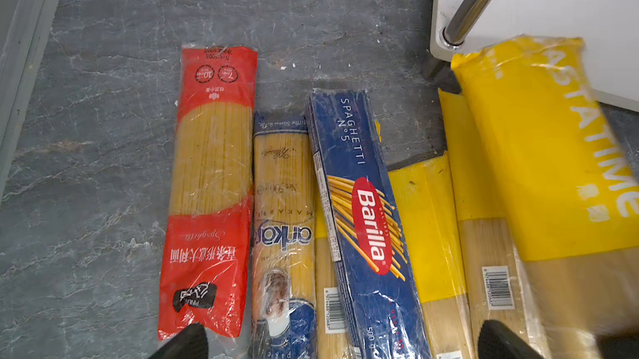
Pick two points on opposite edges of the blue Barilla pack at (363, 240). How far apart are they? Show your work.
Actual size ≈ 7.0 cm
Endpoints: (331, 247), (403, 233)
Size in pixels = √((403 − 331)² + (247 − 233)²) = 73 px
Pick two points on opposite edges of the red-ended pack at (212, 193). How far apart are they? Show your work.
Actual size ≈ 7.7 cm
Endpoints: (171, 190), (252, 196)
Size in pixels = √((252 − 171)² + (196 − 190)²) = 81 px
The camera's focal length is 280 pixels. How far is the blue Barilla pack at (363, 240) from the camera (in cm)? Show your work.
Depth = focal length × actual size ÷ size in pixels = 280 × 7.0 ÷ 73 = 26.8 cm
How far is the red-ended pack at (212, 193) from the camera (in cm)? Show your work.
Depth = focal length × actual size ÷ size in pixels = 280 × 7.7 ÷ 81 = 26.6 cm
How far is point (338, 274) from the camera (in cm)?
25.6
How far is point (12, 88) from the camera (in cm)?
30.3
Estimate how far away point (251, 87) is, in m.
0.317
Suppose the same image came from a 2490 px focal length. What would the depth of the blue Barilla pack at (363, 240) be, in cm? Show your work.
Depth = focal length × actual size ÷ size in pixels = 2490 × 7.0 ÷ 73 = 238.8 cm
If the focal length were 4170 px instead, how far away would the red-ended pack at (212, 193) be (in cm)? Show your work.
Depth = focal length × actual size ÷ size in pixels = 4170 × 7.7 ÷ 81 = 396.4 cm
